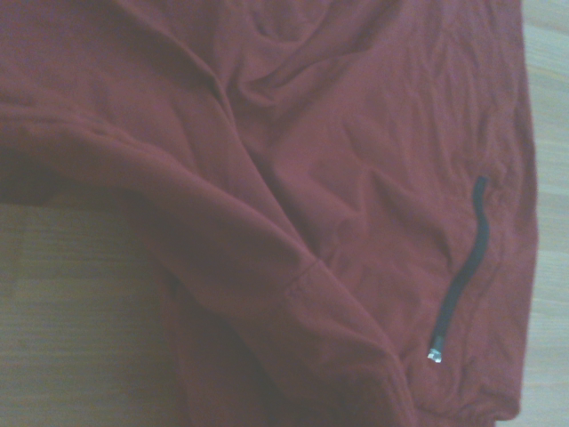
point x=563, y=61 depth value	46 centimetres
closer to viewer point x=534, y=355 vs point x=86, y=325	Point x=86, y=325
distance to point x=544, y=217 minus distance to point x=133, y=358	14 centimetres
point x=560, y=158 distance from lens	42 centimetres
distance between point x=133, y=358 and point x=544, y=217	30 centimetres
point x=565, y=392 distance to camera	35 centimetres
